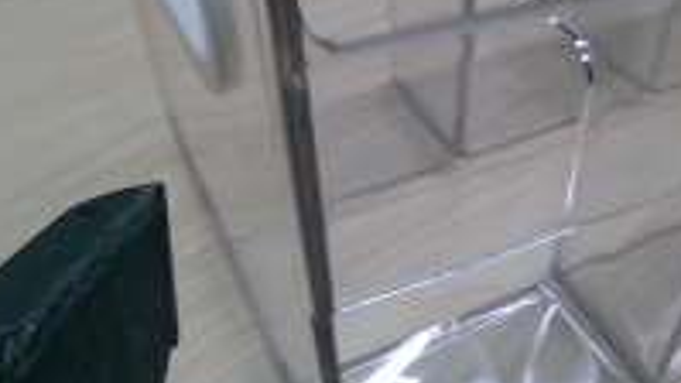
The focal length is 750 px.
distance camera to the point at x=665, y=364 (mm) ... 182
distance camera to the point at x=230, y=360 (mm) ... 200
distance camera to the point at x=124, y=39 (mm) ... 318
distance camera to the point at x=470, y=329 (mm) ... 200
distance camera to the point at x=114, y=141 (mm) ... 268
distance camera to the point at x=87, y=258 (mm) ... 80
